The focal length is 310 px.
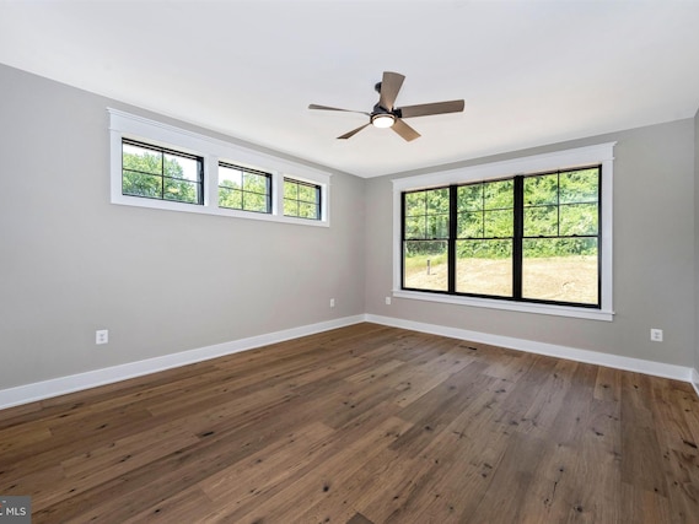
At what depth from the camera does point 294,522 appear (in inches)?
55.7

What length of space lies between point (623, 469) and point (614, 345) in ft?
7.30

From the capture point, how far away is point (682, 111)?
310 cm

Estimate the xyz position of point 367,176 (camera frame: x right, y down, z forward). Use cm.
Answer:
(32, -154, 559)

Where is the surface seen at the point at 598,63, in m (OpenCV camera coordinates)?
(1.82, -1.46, 2.34)

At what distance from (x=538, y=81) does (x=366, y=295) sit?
403 cm

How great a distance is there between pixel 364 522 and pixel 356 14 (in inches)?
106

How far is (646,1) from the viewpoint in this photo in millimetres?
1790

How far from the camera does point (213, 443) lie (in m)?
2.00

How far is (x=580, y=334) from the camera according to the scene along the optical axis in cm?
378

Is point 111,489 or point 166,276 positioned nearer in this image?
point 111,489

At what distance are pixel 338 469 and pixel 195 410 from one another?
4.30 ft

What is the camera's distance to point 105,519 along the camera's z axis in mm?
1391

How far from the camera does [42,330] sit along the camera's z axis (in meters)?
2.50

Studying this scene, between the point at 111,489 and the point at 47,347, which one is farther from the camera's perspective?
the point at 47,347

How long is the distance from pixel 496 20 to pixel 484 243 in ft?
10.1

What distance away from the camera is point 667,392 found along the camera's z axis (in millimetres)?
2951

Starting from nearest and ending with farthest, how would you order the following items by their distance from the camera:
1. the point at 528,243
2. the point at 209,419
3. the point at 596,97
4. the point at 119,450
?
the point at 119,450, the point at 209,419, the point at 596,97, the point at 528,243

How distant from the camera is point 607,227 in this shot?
362cm

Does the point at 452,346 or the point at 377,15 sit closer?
the point at 377,15

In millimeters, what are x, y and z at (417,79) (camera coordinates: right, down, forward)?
(534, -1460, 2505)

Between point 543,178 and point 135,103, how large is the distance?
4720 millimetres

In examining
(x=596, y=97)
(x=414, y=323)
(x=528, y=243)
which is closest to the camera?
(x=596, y=97)
